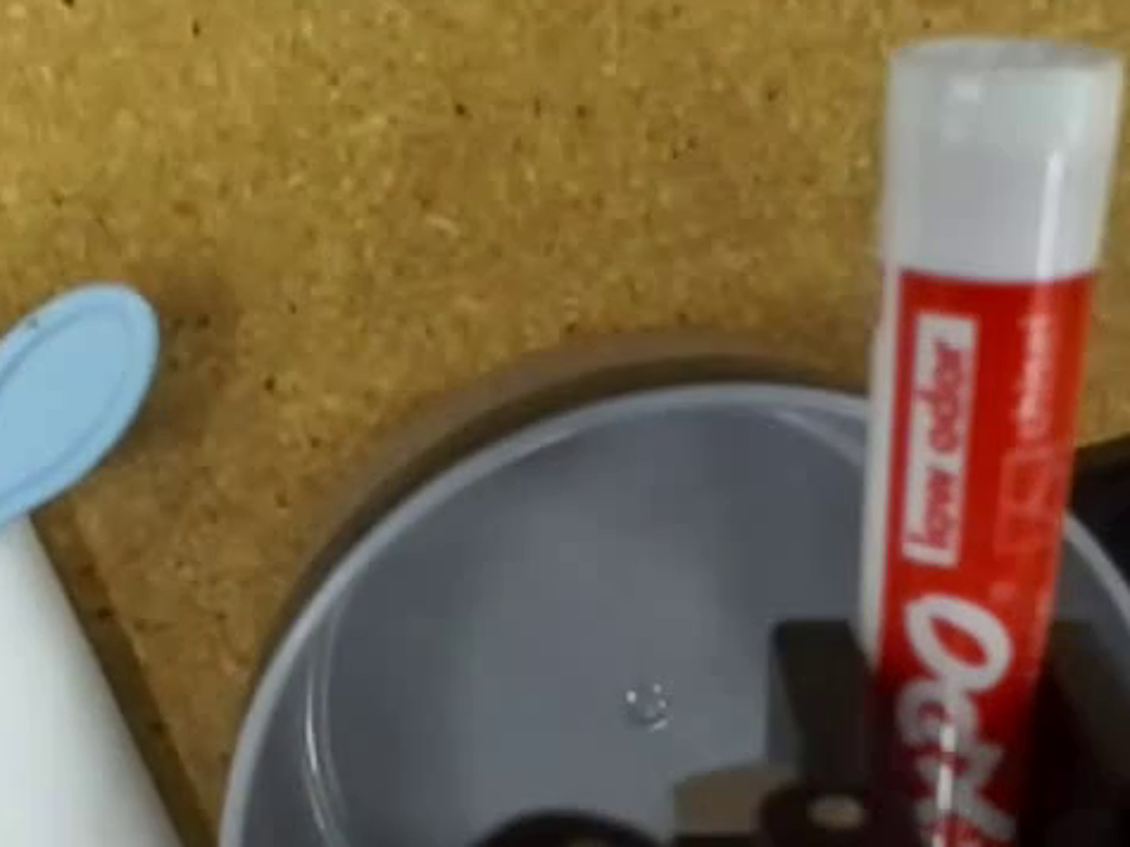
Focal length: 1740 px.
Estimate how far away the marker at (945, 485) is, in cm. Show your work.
Real span ≈ 1.7 cm
Edges: (867, 478), (1066, 498)
Span in pixels = √((1066 − 867)² + (498 − 478)²) = 200 px
Distance = focal length × real span ÷ span in pixels = 1740 × 1.7 ÷ 200 = 14.8 cm
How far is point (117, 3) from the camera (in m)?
0.24
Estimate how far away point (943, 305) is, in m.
0.14
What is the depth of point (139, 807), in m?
0.26
